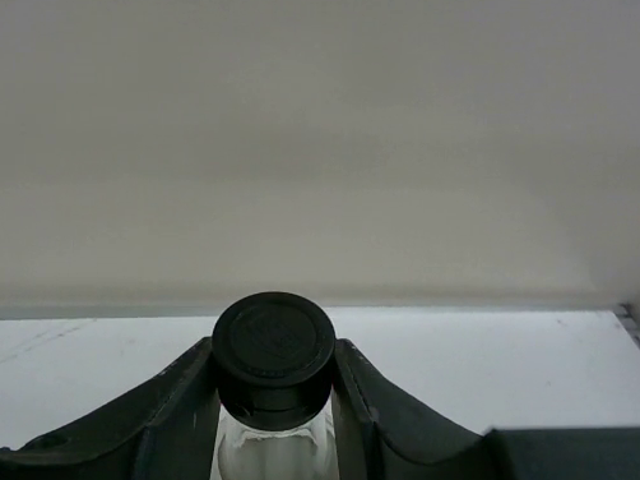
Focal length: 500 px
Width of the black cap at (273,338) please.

1.1 inches.

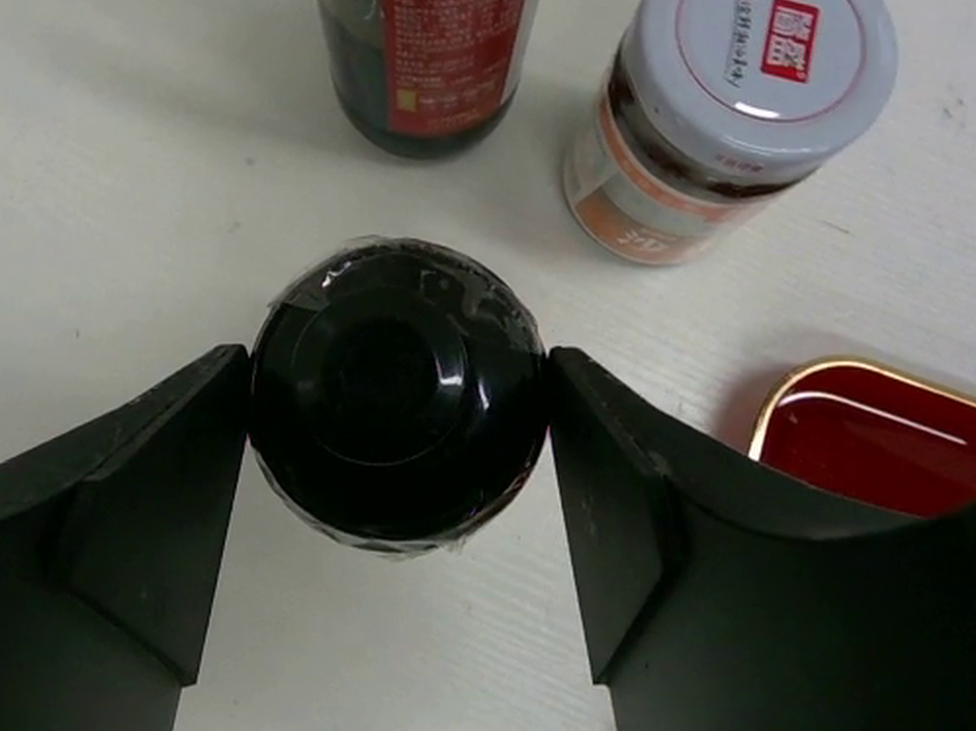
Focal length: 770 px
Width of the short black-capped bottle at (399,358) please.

2.0 inches.

